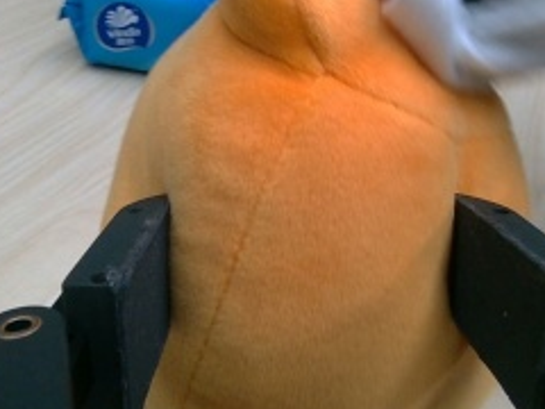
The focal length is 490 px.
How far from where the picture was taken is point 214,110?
0.086m

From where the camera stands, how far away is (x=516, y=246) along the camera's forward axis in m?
0.077

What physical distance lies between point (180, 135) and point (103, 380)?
1.66 inches

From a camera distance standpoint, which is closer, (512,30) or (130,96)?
(512,30)

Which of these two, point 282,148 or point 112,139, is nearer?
point 282,148

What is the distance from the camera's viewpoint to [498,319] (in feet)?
0.266

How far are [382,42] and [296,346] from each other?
6.3cm

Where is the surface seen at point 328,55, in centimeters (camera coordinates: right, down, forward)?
(1.0, -2.6, 8.4)

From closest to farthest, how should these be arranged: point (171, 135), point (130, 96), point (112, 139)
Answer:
point (171, 135) < point (112, 139) < point (130, 96)

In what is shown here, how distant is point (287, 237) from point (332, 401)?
2.8cm

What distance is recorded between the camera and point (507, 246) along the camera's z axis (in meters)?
0.079

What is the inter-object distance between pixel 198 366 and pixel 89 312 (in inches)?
0.97

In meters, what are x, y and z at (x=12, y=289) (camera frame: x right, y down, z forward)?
(-0.099, 0.032, 0.187)

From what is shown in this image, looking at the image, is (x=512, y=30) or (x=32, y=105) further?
(x=32, y=105)

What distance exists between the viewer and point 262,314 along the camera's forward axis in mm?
81

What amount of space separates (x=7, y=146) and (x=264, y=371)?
0.219 metres

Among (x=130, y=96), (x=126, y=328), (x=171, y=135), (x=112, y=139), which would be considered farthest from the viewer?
(x=130, y=96)

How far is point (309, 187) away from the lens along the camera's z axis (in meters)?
0.081

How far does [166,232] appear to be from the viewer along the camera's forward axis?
0.288 feet

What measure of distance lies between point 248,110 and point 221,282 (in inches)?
1.17

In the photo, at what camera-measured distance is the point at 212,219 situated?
84 millimetres

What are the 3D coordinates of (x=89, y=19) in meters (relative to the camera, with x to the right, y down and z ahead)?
(-0.106, -0.107, 0.282)

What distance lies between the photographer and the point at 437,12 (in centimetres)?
10.0
